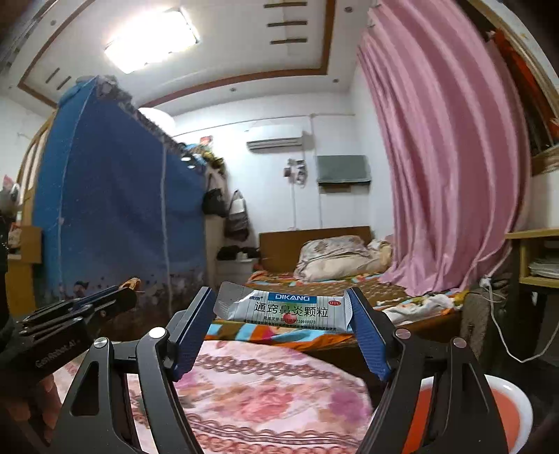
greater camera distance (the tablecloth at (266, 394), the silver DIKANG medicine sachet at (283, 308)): the tablecloth
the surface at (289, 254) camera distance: 2.62 meters
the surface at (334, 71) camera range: 2.40 meters
